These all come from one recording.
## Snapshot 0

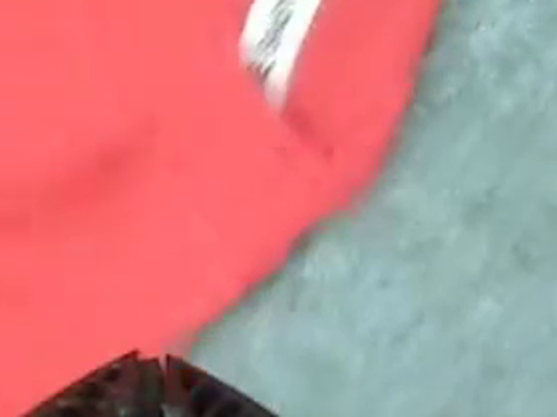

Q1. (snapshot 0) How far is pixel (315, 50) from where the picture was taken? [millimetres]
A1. Approx. 179 millimeters.

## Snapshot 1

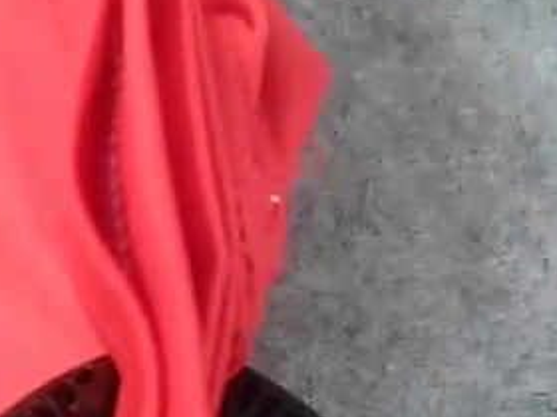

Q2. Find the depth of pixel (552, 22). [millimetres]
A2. Approx. 162 millimeters.

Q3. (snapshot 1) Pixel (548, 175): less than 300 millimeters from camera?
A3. Yep.

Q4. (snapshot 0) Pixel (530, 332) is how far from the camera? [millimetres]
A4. Approx. 206 millimeters.

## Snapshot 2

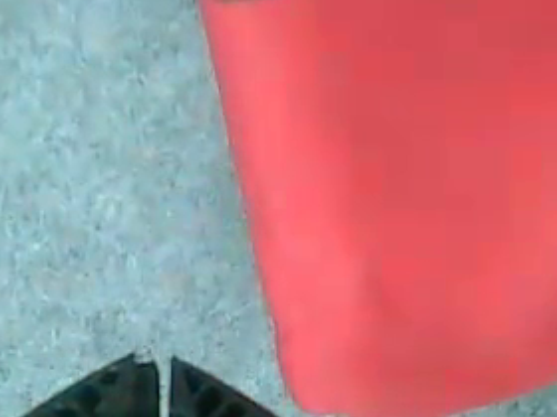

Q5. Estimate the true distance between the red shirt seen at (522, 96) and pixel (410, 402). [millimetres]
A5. Approx. 63 millimeters.

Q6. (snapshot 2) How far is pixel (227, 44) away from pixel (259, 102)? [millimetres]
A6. Approx. 12 millimeters.

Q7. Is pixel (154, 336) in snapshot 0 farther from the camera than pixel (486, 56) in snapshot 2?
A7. Yep.

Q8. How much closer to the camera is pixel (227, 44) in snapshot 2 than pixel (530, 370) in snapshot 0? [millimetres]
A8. 41 millimeters.

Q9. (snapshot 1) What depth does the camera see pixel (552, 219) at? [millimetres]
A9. Approx. 166 millimeters.

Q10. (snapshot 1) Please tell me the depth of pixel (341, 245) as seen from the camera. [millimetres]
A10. Approx. 165 millimeters.

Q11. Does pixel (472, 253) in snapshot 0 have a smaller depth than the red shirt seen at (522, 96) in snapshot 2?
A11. Nope.

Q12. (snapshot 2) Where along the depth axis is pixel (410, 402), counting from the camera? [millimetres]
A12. Approx. 181 millimeters.

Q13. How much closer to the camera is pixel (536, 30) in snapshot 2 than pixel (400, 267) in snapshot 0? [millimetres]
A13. 27 millimeters.

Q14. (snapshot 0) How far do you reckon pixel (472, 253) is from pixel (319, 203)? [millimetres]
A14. Approx. 36 millimeters.

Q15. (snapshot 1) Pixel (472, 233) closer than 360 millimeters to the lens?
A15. Yep.

